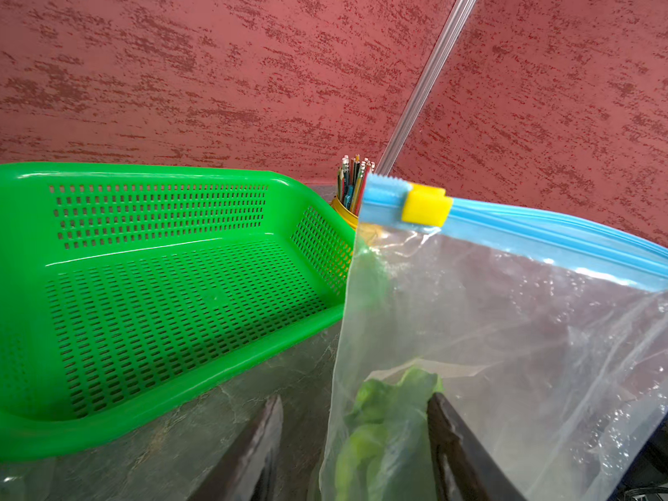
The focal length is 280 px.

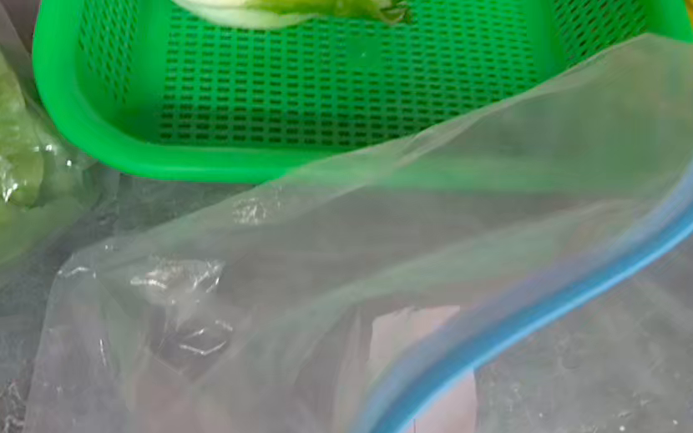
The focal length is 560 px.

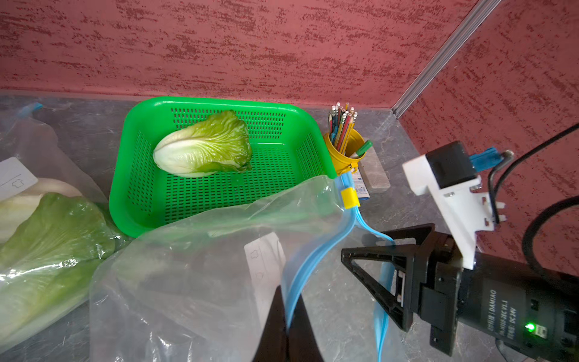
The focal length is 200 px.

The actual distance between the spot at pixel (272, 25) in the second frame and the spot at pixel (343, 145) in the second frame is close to 9.5cm.
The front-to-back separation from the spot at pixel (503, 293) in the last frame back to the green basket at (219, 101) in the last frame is 27.9cm.
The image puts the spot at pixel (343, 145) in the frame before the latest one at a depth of 37.9cm.
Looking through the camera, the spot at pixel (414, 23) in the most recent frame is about 55.1cm away.
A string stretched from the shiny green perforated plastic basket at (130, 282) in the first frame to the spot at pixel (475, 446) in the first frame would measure 37.7cm.
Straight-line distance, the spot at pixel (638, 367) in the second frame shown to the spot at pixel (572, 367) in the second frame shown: 4.7cm.
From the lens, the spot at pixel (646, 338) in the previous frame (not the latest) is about 38.7cm away.
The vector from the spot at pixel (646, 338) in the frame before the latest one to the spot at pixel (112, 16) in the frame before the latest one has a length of 39.1cm.
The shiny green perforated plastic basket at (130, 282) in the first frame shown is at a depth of 33.7cm.
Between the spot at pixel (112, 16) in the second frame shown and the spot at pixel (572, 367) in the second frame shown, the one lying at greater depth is the spot at pixel (572, 367) in the second frame shown.
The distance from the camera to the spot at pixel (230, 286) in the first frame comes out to 38.8cm.
